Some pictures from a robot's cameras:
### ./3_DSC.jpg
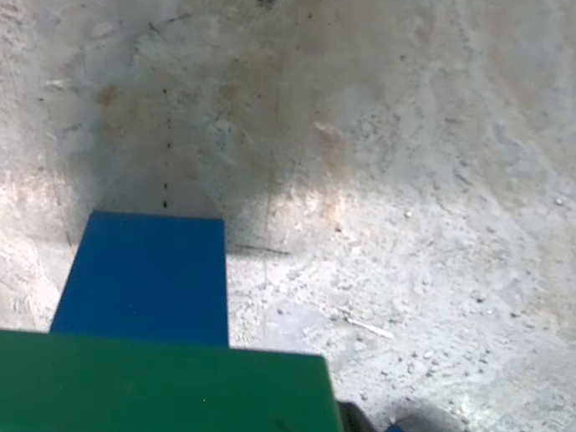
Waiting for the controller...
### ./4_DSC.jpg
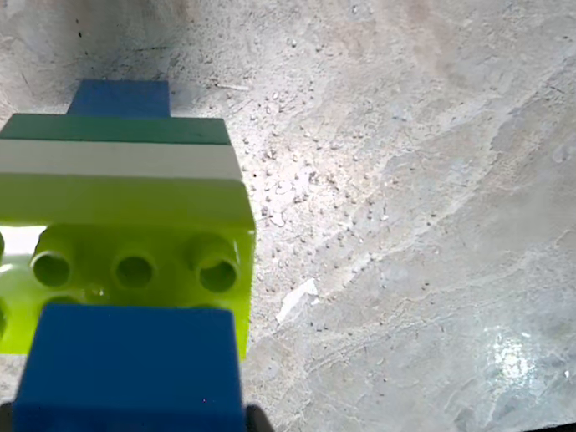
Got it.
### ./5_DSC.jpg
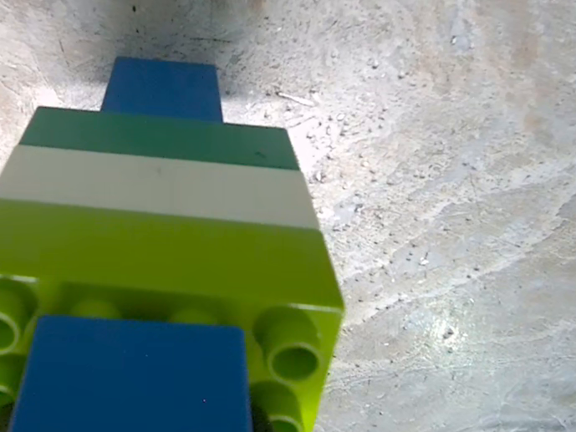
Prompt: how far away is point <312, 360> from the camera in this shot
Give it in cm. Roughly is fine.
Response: 10 centimeters

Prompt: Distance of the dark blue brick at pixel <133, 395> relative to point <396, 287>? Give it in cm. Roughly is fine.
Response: 16 centimeters

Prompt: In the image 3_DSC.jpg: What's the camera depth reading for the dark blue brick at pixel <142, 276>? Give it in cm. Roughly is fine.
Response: 12 centimeters

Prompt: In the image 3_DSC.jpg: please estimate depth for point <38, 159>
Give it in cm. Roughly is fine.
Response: 12 centimeters

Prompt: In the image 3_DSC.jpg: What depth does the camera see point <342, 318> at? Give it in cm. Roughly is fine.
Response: 15 centimeters

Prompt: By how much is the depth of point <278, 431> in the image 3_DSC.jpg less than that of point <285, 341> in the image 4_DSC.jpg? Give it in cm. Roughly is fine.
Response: 17 centimeters

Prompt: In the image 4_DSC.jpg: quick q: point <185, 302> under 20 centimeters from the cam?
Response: yes

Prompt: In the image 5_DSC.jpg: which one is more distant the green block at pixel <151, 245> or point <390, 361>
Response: point <390, 361>

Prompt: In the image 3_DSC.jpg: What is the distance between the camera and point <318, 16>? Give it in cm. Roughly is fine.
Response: 11 centimeters

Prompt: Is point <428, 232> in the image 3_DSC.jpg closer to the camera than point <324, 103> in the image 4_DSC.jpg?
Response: yes

